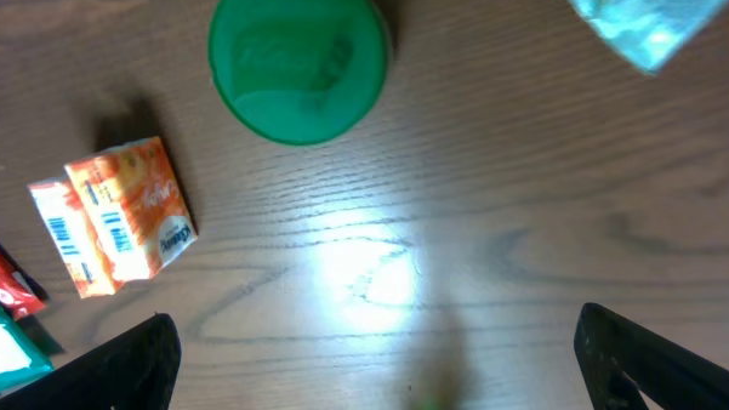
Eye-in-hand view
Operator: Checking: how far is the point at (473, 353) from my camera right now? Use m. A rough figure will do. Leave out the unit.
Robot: 0.28
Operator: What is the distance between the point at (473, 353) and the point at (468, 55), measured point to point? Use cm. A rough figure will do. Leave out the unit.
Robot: 20
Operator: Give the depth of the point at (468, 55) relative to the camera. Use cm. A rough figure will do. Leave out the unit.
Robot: 21
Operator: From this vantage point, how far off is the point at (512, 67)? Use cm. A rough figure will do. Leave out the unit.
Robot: 21
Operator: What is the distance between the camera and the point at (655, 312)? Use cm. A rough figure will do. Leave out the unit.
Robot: 25
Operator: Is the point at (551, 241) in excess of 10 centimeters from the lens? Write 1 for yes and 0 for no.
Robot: 1
